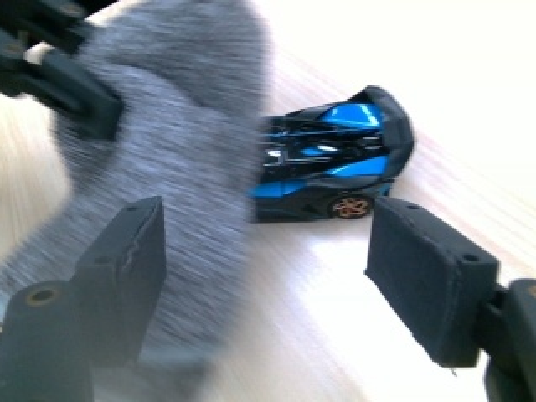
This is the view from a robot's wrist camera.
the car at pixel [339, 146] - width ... 77 mm
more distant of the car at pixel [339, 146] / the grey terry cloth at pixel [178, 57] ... the car
